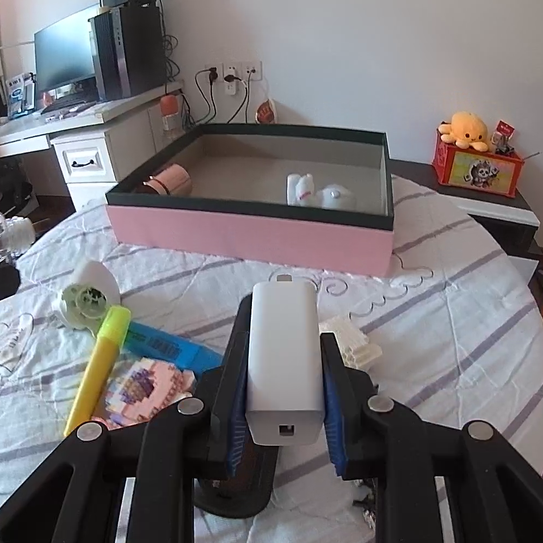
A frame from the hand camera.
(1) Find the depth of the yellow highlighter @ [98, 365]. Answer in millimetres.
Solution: The yellow highlighter @ [98, 365] sits about 184 millimetres away.
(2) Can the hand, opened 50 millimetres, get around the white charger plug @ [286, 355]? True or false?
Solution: true
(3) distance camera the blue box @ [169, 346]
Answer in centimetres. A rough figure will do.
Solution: It's roughly 21 centimetres from the lens.
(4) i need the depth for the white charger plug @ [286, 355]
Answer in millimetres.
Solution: Approximately 99 millimetres.
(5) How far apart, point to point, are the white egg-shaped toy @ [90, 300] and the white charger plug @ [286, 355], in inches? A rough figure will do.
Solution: I get 8 inches.
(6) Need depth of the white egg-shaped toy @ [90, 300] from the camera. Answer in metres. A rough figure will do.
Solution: I'd estimate 0.23 metres.
